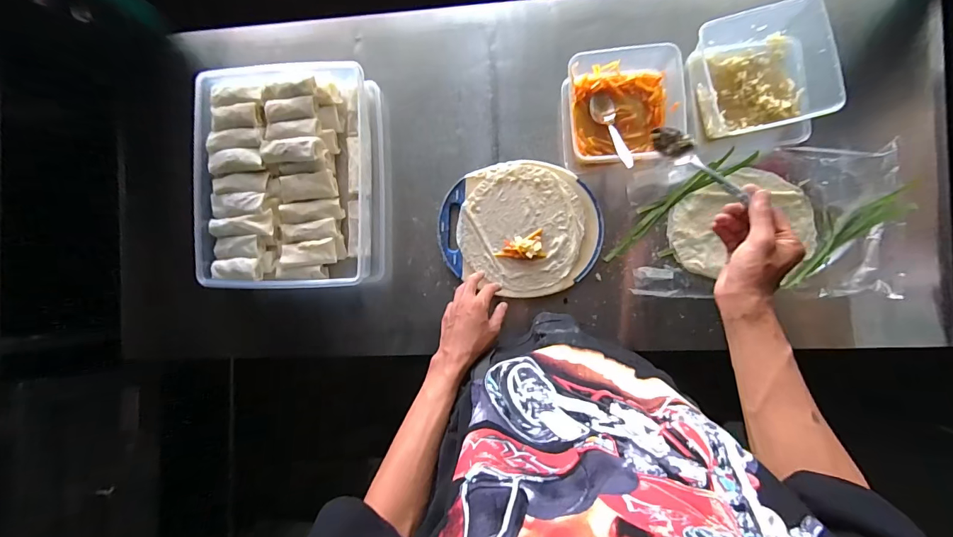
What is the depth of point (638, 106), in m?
0.596
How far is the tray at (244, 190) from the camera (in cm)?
68.3
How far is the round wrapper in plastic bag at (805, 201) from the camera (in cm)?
63.1
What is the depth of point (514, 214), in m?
0.659
